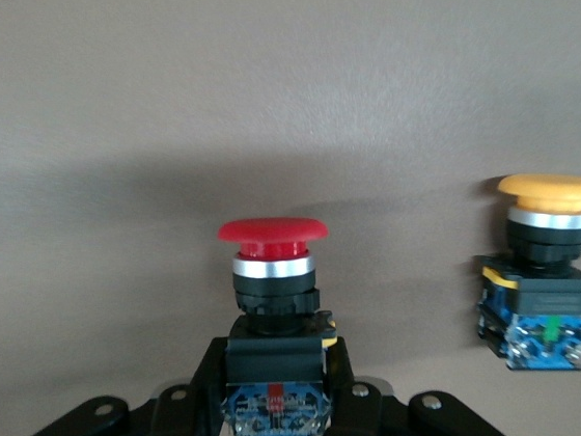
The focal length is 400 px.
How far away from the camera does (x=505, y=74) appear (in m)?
0.165

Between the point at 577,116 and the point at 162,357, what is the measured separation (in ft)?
0.700

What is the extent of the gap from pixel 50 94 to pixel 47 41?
0.021m

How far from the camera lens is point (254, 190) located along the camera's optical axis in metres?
0.174

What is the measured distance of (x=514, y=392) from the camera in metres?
0.189

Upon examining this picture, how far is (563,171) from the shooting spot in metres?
0.172

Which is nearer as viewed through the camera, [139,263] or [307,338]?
[307,338]

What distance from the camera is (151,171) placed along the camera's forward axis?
17.3 centimetres

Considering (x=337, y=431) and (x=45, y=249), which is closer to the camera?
(x=337, y=431)

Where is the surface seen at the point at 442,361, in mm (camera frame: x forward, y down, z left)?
(186, 68, -71)

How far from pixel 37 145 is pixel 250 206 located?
3.65 inches

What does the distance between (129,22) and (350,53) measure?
9.1 cm

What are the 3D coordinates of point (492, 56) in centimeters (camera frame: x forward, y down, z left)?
(16.4, -6.8, -8.5)

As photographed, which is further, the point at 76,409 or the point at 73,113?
the point at 73,113

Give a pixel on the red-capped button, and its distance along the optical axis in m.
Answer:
(272, 279), 0.135 m

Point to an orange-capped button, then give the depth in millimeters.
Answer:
(549,263), 152 millimeters

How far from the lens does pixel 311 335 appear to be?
137 mm

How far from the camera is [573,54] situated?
16.4 cm

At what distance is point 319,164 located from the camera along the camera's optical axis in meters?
0.172
